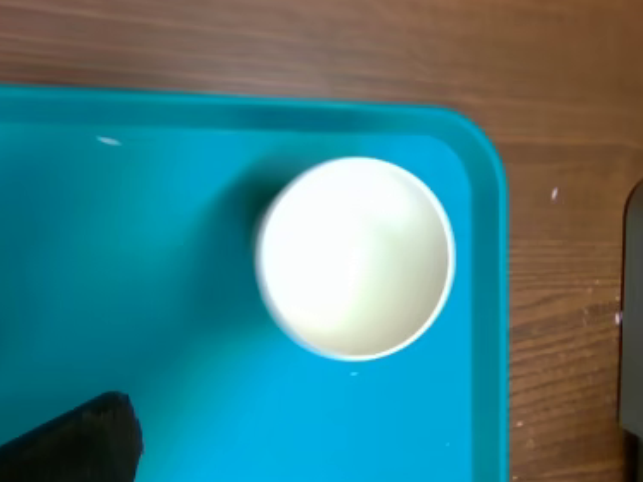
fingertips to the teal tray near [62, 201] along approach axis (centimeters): 14.9
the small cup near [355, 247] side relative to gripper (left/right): left
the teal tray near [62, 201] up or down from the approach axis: down
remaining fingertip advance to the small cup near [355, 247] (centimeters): 11.4
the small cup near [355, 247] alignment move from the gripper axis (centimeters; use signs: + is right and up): -1.8, -2.7
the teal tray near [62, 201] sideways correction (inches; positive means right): -5.8
